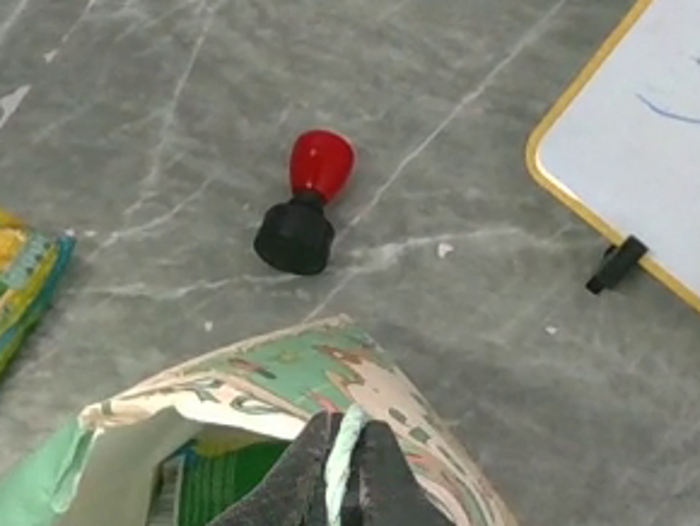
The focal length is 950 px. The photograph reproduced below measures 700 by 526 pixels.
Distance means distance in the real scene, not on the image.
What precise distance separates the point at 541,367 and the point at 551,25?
23.8 cm

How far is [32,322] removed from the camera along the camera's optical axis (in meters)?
0.497

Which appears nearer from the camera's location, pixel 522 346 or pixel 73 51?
pixel 522 346

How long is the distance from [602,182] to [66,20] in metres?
0.332

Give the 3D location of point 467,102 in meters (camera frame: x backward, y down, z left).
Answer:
(-0.593, -0.099, -0.073)

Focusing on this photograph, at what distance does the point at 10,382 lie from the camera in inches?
19.31

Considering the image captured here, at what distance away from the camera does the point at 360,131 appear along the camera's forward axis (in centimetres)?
57.6

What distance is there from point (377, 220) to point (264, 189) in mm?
68

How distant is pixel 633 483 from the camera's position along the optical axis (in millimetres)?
503

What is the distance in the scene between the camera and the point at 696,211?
1.710 feet

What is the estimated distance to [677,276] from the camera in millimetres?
524

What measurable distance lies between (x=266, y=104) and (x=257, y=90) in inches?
0.45

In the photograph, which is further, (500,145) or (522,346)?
(500,145)

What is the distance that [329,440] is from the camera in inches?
5.41

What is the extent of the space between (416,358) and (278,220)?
10.6 centimetres

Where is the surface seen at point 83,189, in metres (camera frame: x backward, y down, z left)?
(-0.541, -0.041, 0.149)

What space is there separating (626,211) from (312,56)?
21.3cm

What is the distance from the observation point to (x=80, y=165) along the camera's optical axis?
54.6 centimetres

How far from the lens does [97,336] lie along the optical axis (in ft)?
1.659

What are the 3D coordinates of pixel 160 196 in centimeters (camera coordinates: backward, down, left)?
(-54.4, -3.7, 10.6)
